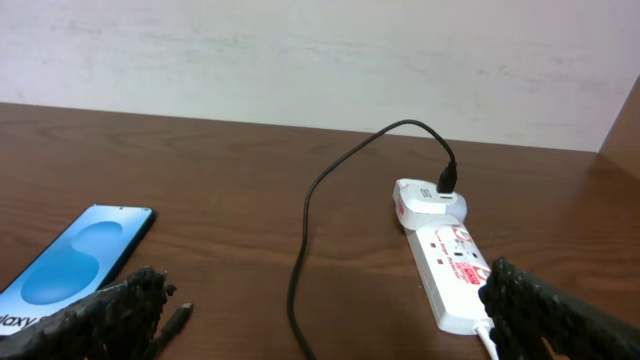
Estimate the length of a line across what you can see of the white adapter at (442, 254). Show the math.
Actual span ~ 6.3 cm
Endpoints: (416, 264), (474, 243)
Span in the image = sqrt((474 - 416)**2 + (264 - 243)**2) = 62 px
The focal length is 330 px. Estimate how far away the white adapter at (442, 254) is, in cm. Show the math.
Distance from the camera = focal length * actual span / span in the image = 330 * 6.3 / 62 = 33.5 cm
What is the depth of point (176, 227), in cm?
35.0
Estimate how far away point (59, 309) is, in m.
0.249
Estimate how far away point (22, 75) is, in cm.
56.8
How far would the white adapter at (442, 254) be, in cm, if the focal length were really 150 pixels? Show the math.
Distance from the camera = focal length * actual span / span in the image = 150 * 6.3 / 62 = 15.2 cm
